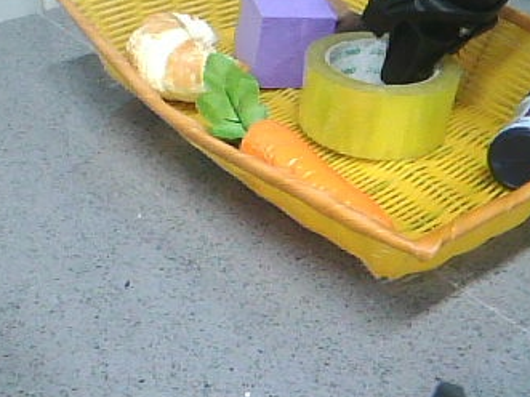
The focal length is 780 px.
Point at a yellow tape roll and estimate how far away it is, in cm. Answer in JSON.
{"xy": [361, 117], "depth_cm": 53.2}
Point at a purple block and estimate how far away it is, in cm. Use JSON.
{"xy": [282, 15], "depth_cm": 58.2}
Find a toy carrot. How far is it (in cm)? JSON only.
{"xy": [232, 109], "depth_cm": 53.7}
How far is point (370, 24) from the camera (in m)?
0.517
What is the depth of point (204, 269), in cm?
47.4
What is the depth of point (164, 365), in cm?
41.5
